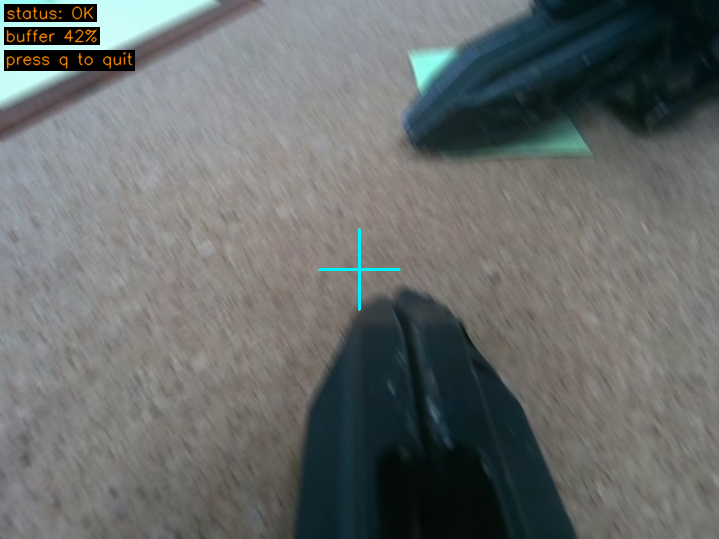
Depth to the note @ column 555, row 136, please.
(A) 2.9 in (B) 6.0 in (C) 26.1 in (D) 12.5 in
B
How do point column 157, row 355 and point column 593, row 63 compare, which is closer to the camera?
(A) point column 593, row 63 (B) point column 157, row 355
B
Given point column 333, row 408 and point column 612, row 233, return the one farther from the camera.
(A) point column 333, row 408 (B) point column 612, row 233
B
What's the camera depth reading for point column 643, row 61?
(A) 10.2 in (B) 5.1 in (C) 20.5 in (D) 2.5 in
B
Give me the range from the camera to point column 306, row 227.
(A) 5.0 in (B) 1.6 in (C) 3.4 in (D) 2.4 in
A
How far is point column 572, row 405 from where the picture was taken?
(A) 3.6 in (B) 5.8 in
A
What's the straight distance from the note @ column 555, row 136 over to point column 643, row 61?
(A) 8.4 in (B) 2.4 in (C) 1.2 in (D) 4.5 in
C
